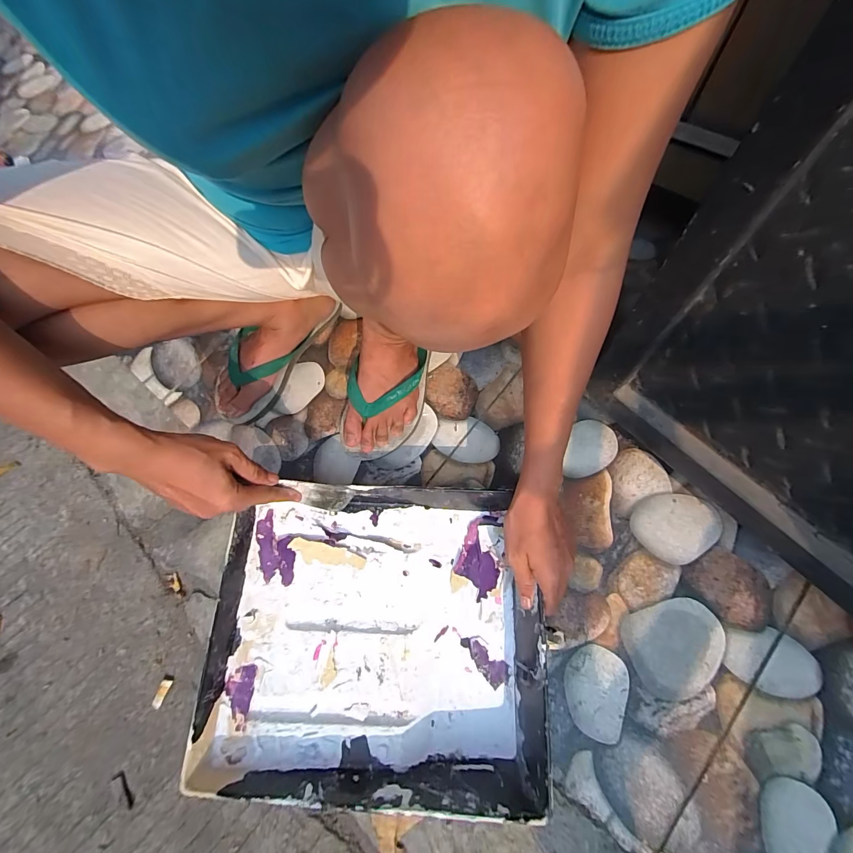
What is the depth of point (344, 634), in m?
0.367
